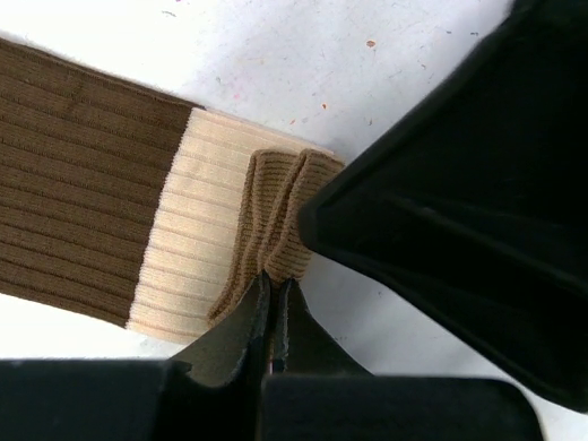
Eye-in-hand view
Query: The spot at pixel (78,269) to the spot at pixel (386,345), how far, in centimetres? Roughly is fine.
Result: Estimated: 11 centimetres.
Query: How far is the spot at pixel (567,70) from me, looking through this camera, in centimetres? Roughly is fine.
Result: 6 centimetres, roughly.
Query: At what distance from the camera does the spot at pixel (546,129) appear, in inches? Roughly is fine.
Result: About 3 inches from the camera.
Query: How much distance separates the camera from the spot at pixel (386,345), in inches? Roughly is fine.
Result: About 7 inches.
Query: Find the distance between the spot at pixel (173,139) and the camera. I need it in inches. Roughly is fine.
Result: 6 inches, roughly.
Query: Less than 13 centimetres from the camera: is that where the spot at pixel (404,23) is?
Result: No.
